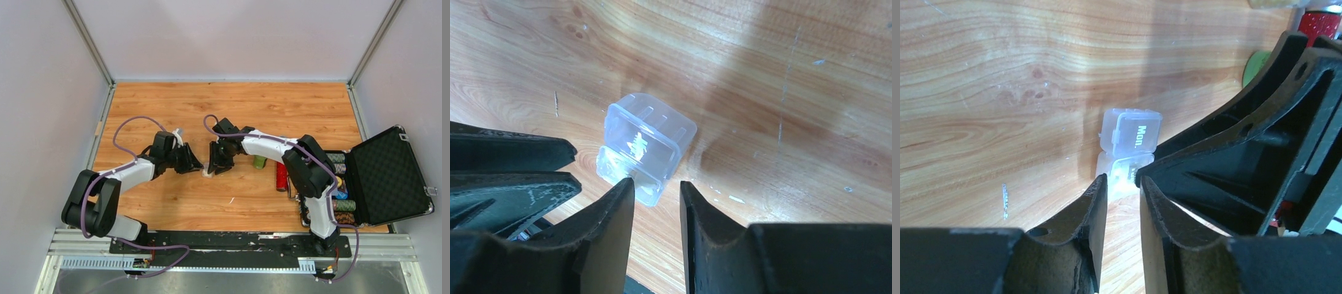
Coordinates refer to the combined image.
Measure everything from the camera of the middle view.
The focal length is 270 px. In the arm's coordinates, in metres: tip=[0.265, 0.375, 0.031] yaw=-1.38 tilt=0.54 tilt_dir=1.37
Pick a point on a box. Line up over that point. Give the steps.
Box: pixel (645, 143)
Going straight down, the gripper lands at: (656, 183)
Error right in the picture ~ 0.000 m
Error up in the picture ~ 0.032 m
Picture right, in the arm's axes = (cos(yaw), sin(yaw)) = (cos(-1.38), sin(-1.38)) = (0.190, -0.982)
Picture up, in the arm's axes = (-sin(yaw), cos(yaw)) = (0.982, 0.190)
Move = error right * picture right + error up * picture up = 0.000 * (0.190, -0.982) + 0.032 * (0.982, 0.190) = (0.031, 0.006) m
Goal = tip + move = (0.265, 0.375) + (0.031, 0.006) = (0.296, 0.381) m
Distance to move = sqrt(0.031**2 + 0.006**2) = 0.032 m
Lined up to begin with (within 0.02 m)? 0.032 >= 0.02, so no
